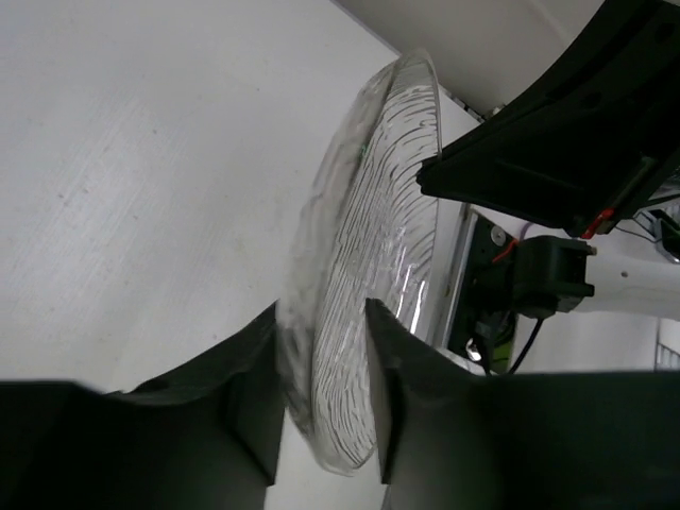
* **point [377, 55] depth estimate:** 55.0 cm
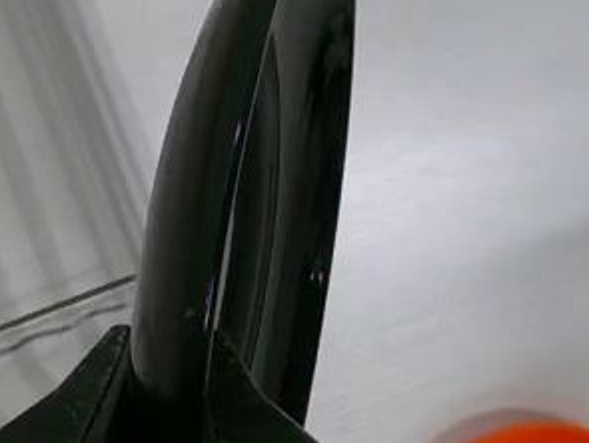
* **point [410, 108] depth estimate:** 46.4 cm
